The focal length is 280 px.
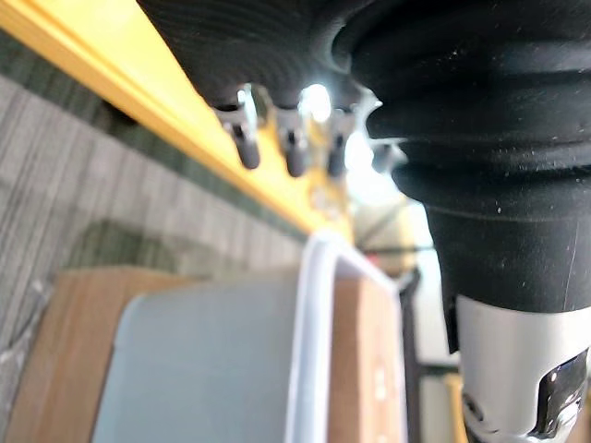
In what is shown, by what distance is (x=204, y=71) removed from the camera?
87mm

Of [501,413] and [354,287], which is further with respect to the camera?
[354,287]

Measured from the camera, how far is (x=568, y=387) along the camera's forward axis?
0.218 ft

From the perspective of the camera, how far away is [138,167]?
0.579 m

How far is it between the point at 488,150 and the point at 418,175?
15 millimetres

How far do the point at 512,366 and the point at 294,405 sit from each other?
5.59 inches

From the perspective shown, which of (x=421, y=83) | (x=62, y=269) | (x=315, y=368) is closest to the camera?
(x=421, y=83)

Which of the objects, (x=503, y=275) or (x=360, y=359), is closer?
(x=503, y=275)

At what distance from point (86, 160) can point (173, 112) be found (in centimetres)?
22.6

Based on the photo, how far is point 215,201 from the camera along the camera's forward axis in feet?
2.526

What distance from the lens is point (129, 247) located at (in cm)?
54.8

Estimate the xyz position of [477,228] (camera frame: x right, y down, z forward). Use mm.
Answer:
(38, -1, 63)

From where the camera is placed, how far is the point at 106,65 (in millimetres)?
326

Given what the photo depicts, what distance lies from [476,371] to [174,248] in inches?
26.16

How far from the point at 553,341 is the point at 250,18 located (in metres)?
0.102

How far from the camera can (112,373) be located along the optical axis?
0.272m

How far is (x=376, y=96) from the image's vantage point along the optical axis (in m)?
0.064

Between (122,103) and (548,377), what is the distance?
461 millimetres

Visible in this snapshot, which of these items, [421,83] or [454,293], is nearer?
[421,83]

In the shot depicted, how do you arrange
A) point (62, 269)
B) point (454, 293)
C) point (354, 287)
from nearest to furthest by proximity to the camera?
1. point (454, 293)
2. point (354, 287)
3. point (62, 269)

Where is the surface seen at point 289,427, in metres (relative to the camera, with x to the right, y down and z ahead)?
(-0.010, 0.119, 0.170)

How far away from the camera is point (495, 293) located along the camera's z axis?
6.6 centimetres

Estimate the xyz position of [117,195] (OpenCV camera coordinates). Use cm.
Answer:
(-36.2, -6.9, 53.8)
